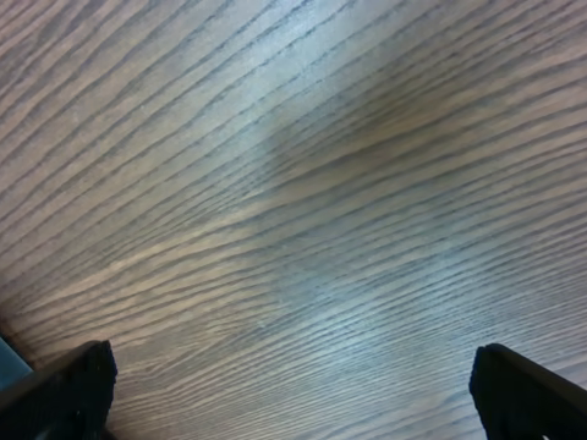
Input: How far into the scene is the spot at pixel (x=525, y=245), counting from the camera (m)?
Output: 0.20 meters.
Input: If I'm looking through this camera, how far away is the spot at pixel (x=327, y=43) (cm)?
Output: 18 centimeters.
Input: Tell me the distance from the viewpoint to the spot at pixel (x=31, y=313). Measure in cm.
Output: 26 centimeters.
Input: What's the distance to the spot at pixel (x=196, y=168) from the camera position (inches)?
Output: 8 inches.
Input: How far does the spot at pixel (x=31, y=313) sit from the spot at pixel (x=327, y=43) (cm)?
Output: 25 centimeters.
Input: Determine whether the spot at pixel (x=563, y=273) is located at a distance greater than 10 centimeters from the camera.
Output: Yes.
